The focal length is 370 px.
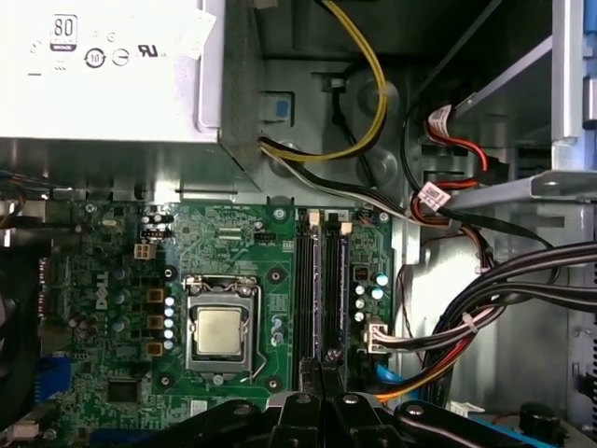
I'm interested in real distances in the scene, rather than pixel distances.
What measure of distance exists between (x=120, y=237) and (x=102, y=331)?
0.221ft

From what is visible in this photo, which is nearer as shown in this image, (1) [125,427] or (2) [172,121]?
(2) [172,121]

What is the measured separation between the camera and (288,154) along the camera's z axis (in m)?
0.238

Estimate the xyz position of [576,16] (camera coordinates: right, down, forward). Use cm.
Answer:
(8.6, -6.6, 11.3)

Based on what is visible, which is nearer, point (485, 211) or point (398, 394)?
point (485, 211)

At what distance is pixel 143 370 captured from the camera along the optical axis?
0.255 m

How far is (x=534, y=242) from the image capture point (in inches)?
7.76

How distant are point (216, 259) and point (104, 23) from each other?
16.6 cm

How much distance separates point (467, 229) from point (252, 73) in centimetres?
15.9

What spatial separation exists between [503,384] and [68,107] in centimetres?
31.8

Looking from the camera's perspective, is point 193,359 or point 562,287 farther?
point 193,359

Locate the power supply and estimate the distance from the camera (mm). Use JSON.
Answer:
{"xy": [103, 75], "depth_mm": 117}

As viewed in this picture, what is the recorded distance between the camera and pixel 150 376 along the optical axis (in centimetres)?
25.6

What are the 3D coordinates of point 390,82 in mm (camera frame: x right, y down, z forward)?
(68, -107, 269)

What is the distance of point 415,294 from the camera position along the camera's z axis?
273 millimetres

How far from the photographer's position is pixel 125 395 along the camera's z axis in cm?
25.5

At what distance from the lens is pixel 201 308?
0.827ft

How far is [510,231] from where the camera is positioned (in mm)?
192
